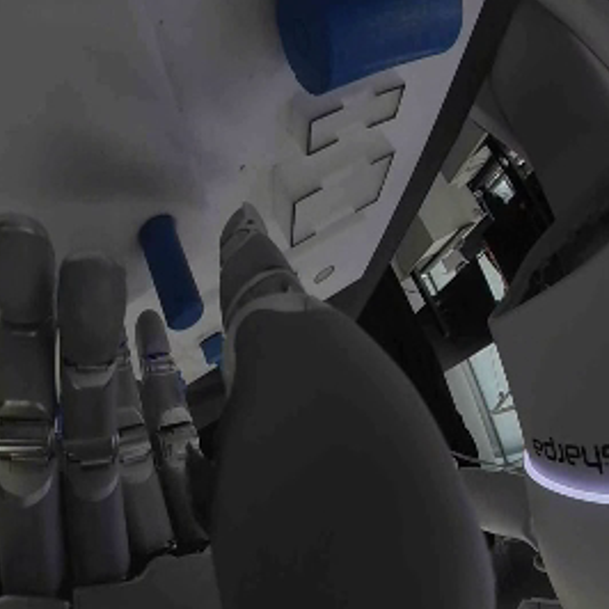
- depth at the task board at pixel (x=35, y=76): 4.8 centimeters
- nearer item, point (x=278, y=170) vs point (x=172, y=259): Point (x=172, y=259)
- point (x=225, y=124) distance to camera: 11.6 centimeters
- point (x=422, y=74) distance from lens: 15.6 centimeters
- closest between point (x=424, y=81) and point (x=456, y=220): Point (x=424, y=81)
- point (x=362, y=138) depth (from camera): 15.2 centimeters
